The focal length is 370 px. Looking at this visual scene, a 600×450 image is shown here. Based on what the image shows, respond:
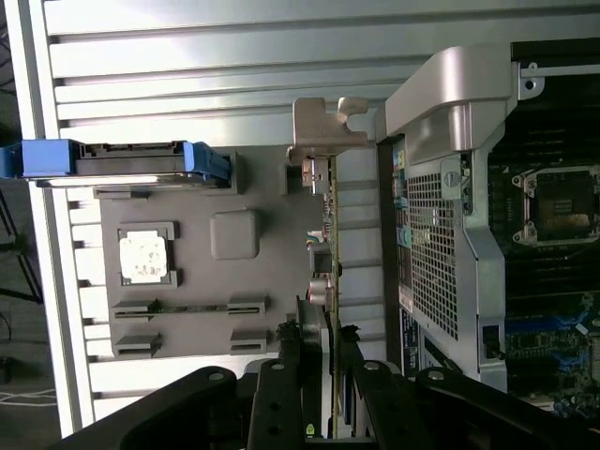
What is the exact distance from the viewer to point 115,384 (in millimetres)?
383

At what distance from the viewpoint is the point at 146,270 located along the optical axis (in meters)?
0.351

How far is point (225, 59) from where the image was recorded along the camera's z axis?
35.7 cm

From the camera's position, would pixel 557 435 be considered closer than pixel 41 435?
Yes

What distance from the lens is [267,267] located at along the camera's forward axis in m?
0.370

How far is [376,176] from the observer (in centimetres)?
36.8

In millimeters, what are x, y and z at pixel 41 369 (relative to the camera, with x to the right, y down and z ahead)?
(-882, 481, 1251)

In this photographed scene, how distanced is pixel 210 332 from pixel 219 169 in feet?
0.587

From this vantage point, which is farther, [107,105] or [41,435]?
[41,435]

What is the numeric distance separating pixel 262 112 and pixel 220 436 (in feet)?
1.040

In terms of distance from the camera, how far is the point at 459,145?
0.693 ft

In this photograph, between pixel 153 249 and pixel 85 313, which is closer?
pixel 153 249

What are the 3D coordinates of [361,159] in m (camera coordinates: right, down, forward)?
(0.062, -0.069, 0.367)

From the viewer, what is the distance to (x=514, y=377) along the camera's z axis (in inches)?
14.63

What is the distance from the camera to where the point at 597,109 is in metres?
0.345

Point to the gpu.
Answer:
[332,233]

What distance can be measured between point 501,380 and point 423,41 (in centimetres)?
30.8

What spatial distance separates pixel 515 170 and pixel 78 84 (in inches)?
17.10
